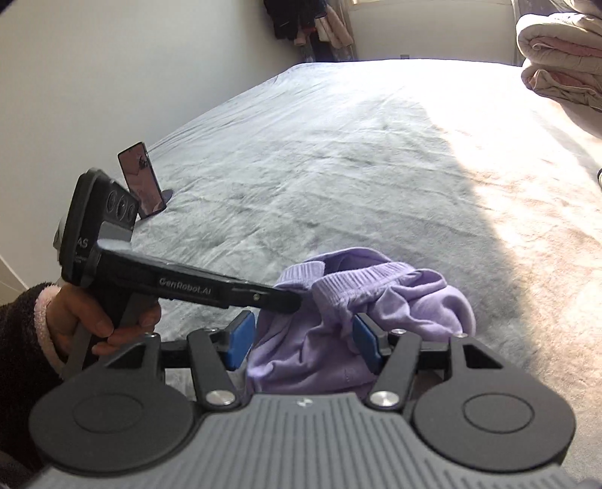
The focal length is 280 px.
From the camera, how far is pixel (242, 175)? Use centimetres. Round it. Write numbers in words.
Fifty-four centimetres.
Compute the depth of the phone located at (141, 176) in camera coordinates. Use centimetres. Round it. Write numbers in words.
Fifty-three centimetres.
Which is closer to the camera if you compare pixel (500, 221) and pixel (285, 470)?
Pixel (285, 470).
